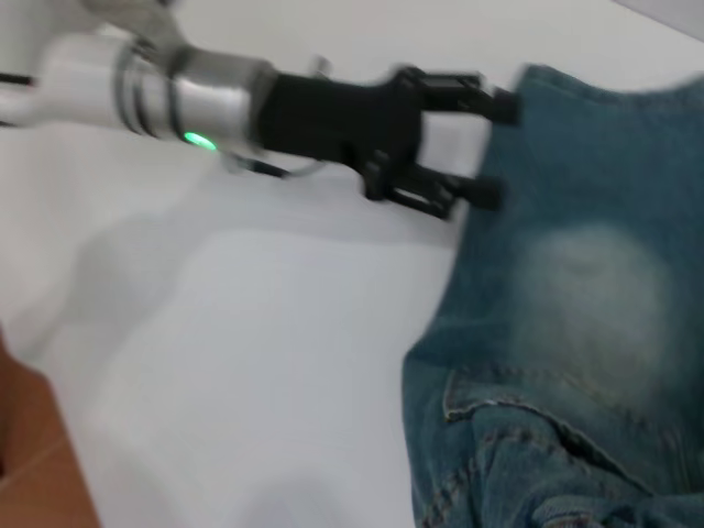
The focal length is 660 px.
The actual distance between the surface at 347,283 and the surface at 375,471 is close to 14.1 cm.
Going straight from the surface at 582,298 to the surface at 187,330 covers 28.5 cm.
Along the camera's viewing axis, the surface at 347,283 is 48.6 cm out.
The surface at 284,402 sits 44.5 cm from the camera.
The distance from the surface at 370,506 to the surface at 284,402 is 9.4 cm.
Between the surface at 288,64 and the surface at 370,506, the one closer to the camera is the surface at 370,506.
